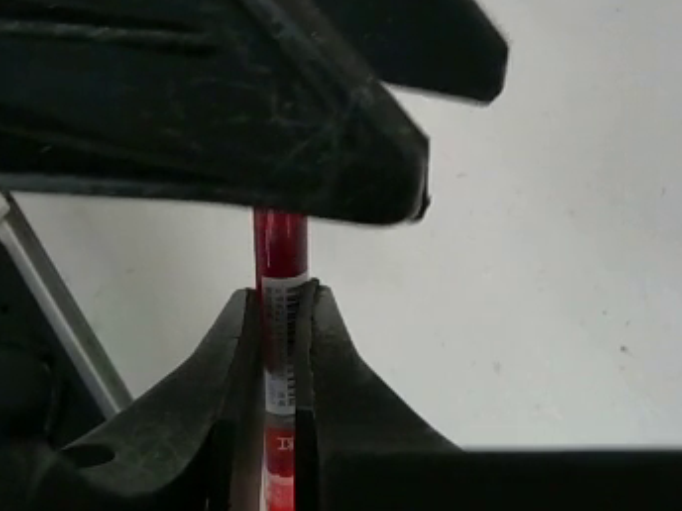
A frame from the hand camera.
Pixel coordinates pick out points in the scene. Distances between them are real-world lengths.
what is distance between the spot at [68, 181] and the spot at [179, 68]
2.5 cm
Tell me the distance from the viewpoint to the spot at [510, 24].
39.4 cm
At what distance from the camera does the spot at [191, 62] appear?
10.9 cm
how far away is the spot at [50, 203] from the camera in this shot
47.1 cm
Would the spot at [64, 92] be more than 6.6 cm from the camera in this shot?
yes
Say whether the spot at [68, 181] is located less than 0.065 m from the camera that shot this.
no
